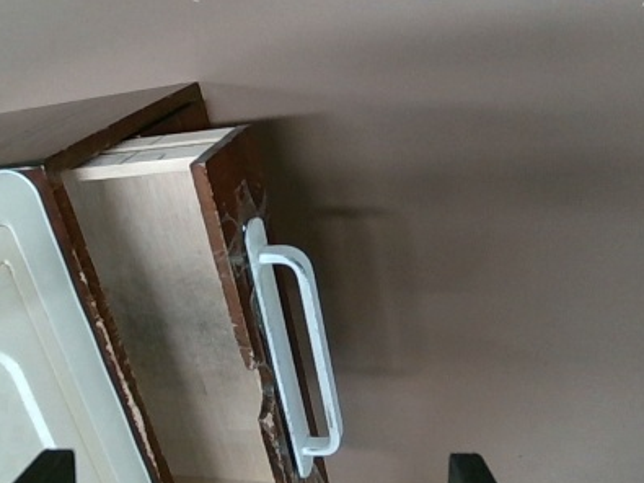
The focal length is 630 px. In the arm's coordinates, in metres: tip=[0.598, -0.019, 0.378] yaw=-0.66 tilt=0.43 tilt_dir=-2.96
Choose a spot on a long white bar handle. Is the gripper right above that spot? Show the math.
Long white bar handle: pixel (263, 255)
Spot straight below the gripper: (426, 75)
Offset right in the image ≈ -0.079 m
Offset up in the image ≈ -0.081 m
Image right, in the arm's axes = (cos(yaw), sin(yaw)) = (cos(-0.66), sin(-0.66)) = (0.790, -0.613)
Image up, in the arm's axes = (-sin(yaw), cos(yaw)) = (0.613, 0.790)
Move = offset right · image right + offset up · image up = -0.079 · (0.790, -0.613) + (-0.081) · (0.613, 0.790) = (-0.112, -0.016) m
New position = tip + move = (0.598, -0.019) + (-0.112, -0.016) = (0.486, -0.035) m
Distance to move = √((-0.112)² + (-0.016)²) = 0.113 m
Lined up (within 0.02 m)? 0.113 ≥ 0.02, so no
